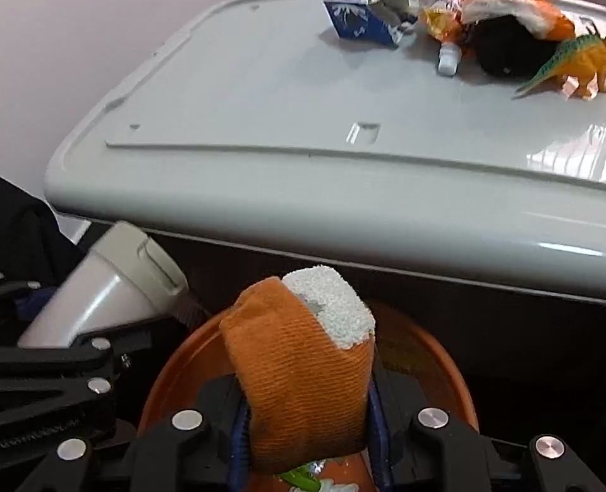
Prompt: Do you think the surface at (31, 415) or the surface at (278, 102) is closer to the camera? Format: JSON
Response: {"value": "surface at (31, 415)"}

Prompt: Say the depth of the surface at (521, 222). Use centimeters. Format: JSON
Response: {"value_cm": 18.7}

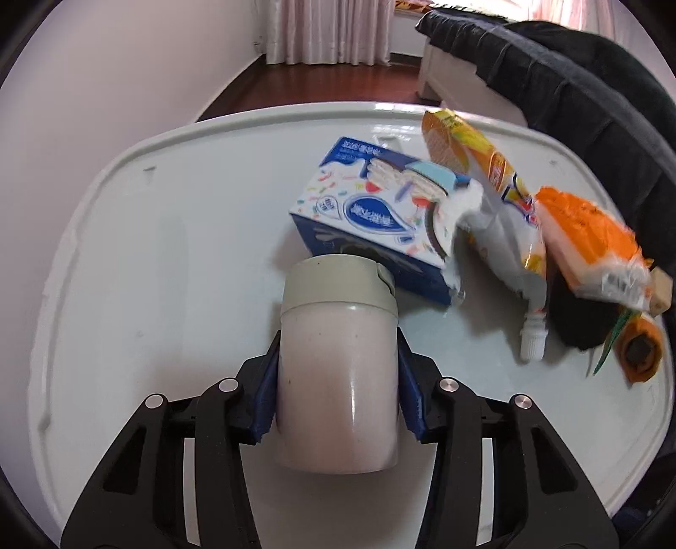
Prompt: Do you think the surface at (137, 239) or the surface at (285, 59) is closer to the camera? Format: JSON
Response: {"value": "surface at (137, 239)"}

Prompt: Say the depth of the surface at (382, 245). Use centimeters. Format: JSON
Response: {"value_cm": 9.7}

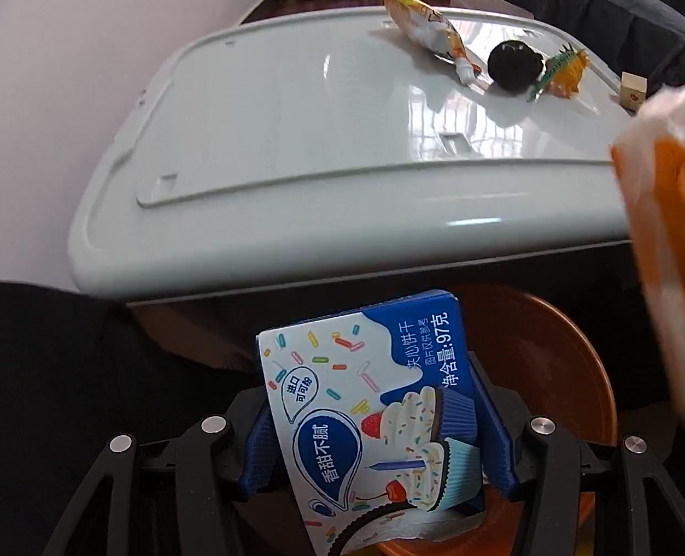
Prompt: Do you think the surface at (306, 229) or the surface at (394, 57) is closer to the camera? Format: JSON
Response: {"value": "surface at (306, 229)"}

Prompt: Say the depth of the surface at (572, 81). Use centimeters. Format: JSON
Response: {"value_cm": 25.0}

